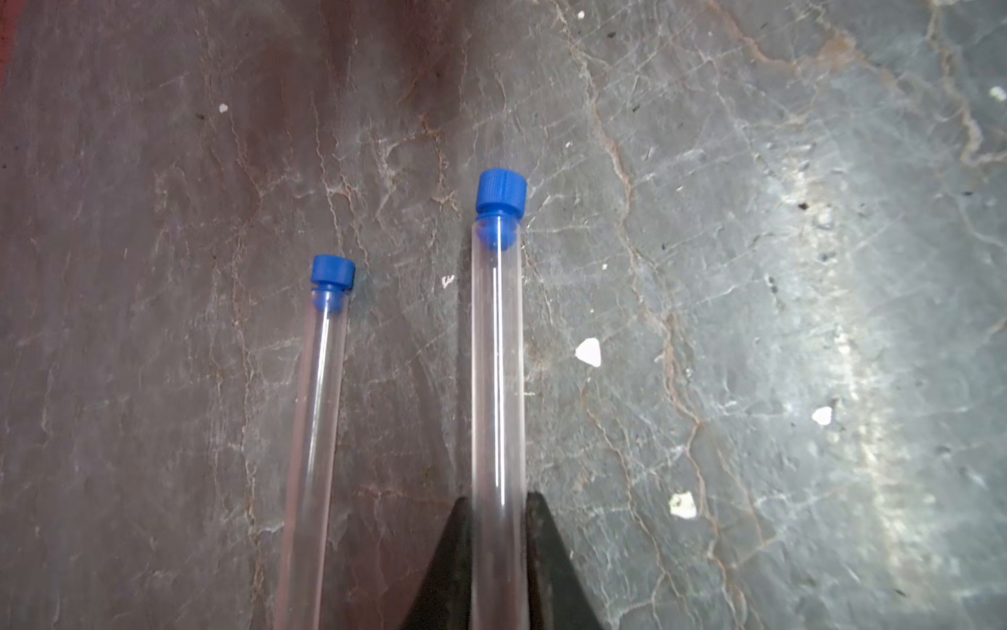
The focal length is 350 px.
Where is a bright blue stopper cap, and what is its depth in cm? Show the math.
Pixel: (501, 185)
Endpoints: (478, 191), (525, 196)
Span in pixels = sqrt((525 - 478)^2 + (196 - 191)^2) = 47 px
Physical span ≈ 1.5 cm
Depth = focal length * physical span / span in pixels = 350 * 1.5 / 47 = 11.2 cm
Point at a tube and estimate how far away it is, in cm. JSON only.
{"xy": [316, 405], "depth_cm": 14.7}
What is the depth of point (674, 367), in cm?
10.9
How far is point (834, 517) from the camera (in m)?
0.091
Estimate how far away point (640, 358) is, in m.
0.112
